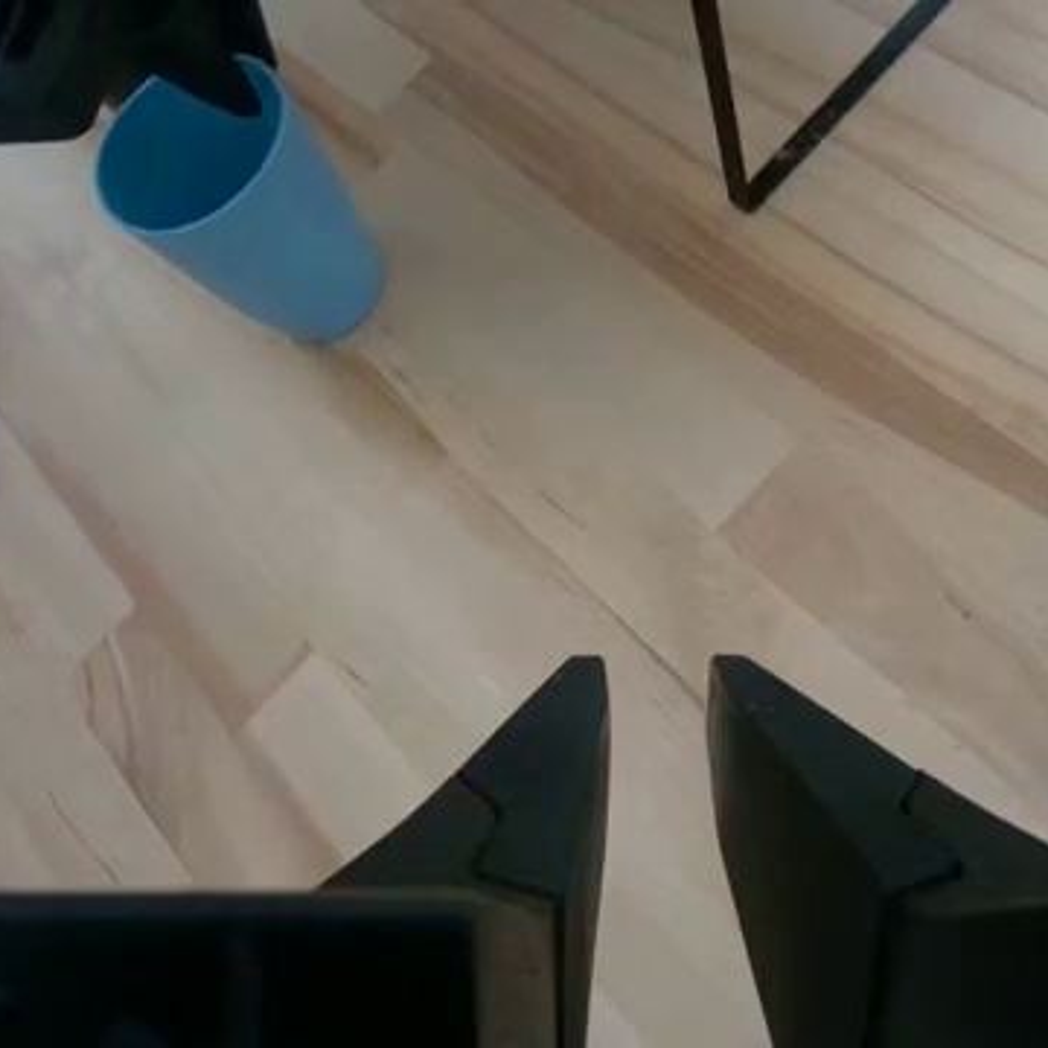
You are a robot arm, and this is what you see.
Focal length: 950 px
[request] the light-blue cup located at 280,275, width
Roughly is fine.
[reply] 69 millimetres
[request] distance camera the black frame bar located at 746,187
Roughly is fine.
[reply] 384 millimetres
[request] Estimate the real-world distance between the light-blue cup located at 280,275 and the black frame bar located at 746,187. Roughly is fine.
[reply] 188 millimetres
[request] How far does the light-blue cup located at 280,275 lie from the point of view of this shot? Roughly is fine.
[reply] 364 millimetres
